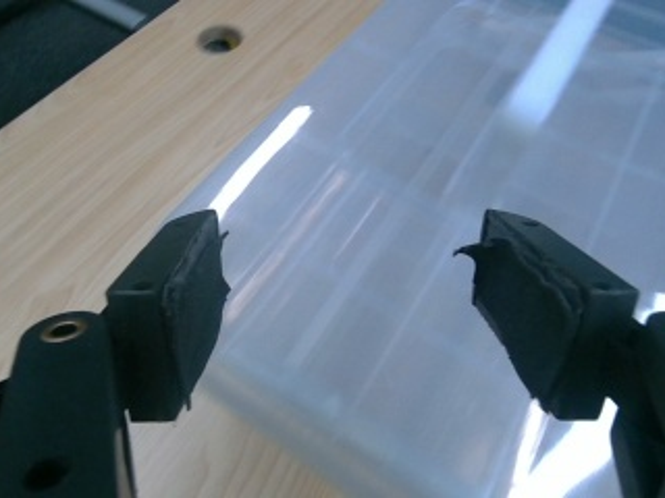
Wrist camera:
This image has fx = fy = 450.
farther one between the spot at <258, 50> and the spot at <235, 299>	the spot at <258, 50>
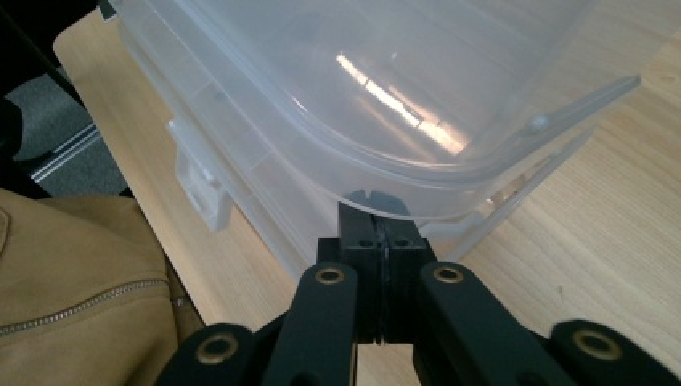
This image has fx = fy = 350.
farther one between the spot at <159, 282> and the spot at <188, 127>	the spot at <159, 282>
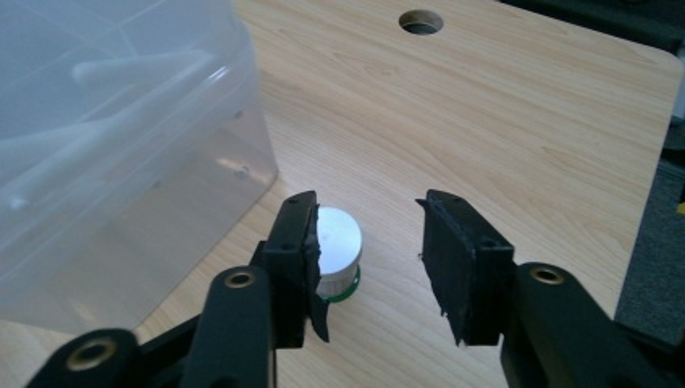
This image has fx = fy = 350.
farther one between the spot at <572, 193> and the small silver-capped jar @ <338, 249>	the spot at <572, 193>
